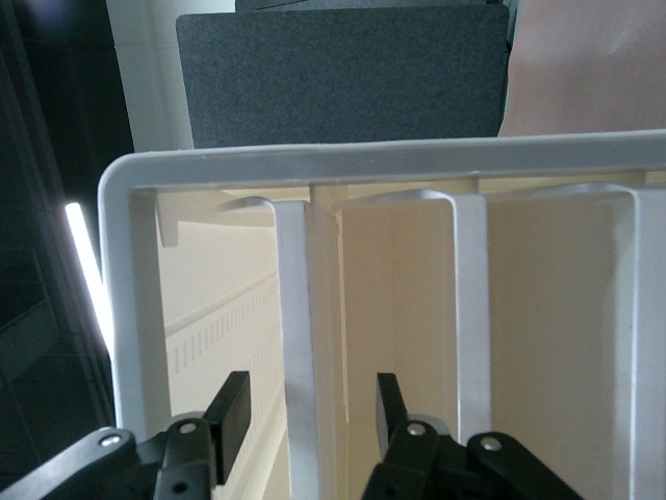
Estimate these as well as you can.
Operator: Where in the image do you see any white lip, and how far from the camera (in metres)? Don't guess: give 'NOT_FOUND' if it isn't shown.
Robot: (293, 313), 0.149 metres
